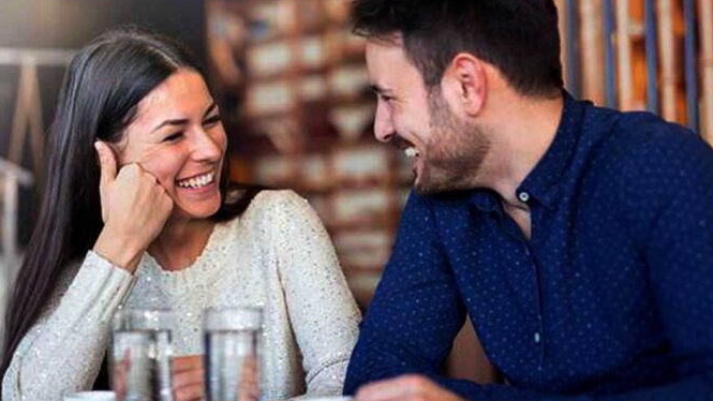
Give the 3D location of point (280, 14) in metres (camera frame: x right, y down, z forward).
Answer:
(-0.29, -0.71, 4.54)

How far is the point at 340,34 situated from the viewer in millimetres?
4479

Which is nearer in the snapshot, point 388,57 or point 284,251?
point 388,57

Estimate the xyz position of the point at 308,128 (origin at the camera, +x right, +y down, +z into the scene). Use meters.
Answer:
(-0.18, -0.28, 4.54)

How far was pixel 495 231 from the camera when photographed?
63.7 inches

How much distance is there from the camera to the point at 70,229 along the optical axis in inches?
80.1

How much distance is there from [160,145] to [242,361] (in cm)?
87

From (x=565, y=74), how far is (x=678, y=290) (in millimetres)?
2063

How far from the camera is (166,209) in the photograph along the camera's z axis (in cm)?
199

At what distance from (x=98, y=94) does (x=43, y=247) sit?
28 cm

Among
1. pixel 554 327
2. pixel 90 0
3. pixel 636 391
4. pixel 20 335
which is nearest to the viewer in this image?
pixel 636 391

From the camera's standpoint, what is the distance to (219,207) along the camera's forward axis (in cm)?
212

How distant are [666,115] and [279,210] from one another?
168cm

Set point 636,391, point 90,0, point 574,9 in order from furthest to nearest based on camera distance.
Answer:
point 90,0, point 574,9, point 636,391

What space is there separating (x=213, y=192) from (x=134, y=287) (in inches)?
9.3

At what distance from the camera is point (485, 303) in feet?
5.26

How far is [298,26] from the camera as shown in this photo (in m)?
4.51

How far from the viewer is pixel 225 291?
2.12 m

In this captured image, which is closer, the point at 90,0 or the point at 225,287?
the point at 225,287

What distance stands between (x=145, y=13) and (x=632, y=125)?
3.12 metres

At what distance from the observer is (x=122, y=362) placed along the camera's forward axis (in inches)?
52.9

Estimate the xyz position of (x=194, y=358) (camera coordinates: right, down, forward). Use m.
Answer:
(-0.24, 0.23, 1.72)

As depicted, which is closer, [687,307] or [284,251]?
[687,307]
